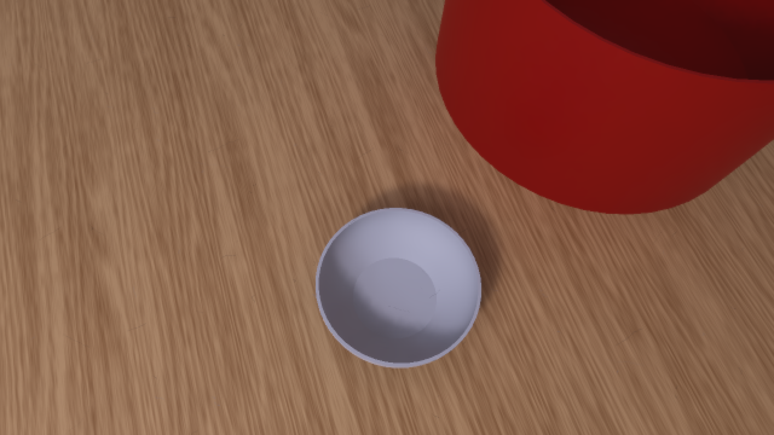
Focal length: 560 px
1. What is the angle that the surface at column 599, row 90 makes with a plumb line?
0 deg
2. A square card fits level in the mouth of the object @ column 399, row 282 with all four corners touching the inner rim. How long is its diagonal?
80 mm
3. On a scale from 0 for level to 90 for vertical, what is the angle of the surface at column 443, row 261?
41 deg
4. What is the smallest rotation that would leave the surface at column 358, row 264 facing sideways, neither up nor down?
59 deg
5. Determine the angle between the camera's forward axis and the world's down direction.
26 deg
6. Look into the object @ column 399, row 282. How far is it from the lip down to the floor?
24 mm
